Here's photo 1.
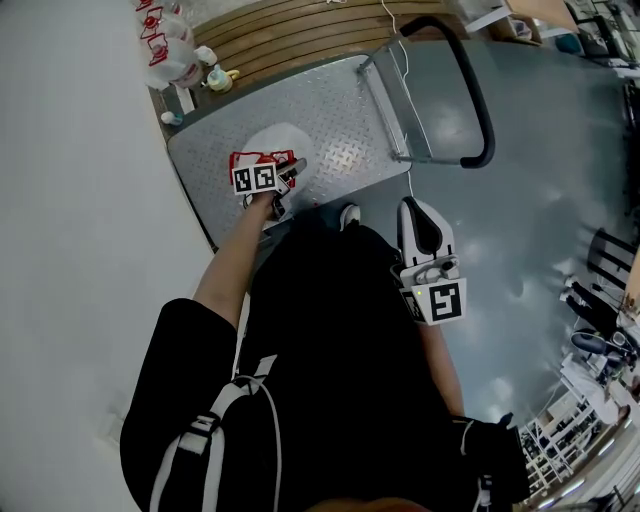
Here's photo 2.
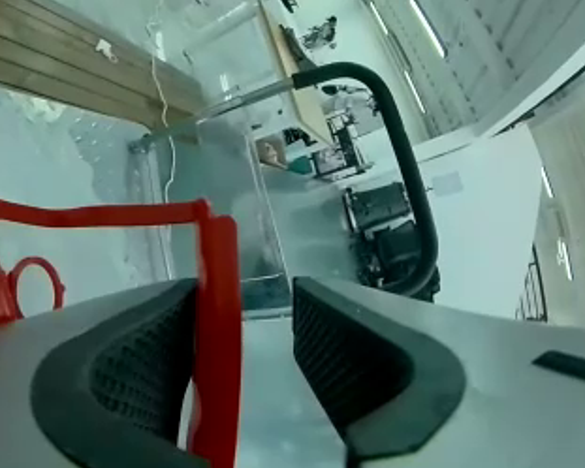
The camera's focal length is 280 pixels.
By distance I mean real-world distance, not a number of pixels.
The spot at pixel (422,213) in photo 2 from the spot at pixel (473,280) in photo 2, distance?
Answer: ~3.90 metres.
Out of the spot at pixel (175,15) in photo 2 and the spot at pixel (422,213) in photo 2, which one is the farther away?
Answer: The spot at pixel (175,15) in photo 2.
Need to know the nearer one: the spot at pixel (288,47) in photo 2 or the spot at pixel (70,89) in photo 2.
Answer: The spot at pixel (70,89) in photo 2.
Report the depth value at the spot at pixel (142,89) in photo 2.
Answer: ~1.14 metres.
